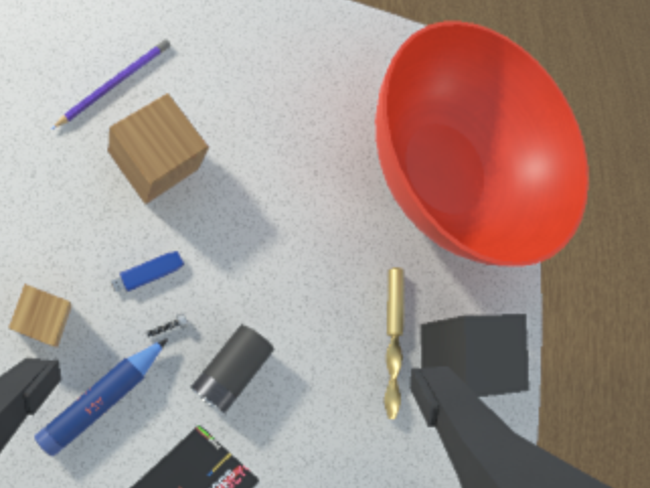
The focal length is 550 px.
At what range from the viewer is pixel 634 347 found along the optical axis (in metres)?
1.664

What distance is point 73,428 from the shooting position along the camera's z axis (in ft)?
0.914

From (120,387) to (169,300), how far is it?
64 millimetres

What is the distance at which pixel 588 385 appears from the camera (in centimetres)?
154.8

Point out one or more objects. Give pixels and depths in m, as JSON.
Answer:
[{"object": "block", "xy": [41, 314], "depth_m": 0.274}, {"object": "cube", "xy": [156, 146], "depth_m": 0.304}, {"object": "plug", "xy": [148, 272], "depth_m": 0.323}, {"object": "marker", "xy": [96, 399], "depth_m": 0.287}, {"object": "bolt", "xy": [169, 324], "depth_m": 0.322}, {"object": "battery", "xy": [233, 369], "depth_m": 0.312}]

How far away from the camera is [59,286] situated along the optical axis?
0.306 metres

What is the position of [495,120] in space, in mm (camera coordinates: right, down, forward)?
(145, -99, 444)

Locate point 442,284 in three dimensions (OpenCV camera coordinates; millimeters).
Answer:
(88, 32, 409)

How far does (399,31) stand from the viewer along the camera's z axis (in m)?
0.451

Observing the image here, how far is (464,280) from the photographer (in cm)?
41.8

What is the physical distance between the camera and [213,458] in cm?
32.0

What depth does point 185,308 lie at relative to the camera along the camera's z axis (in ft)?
1.096
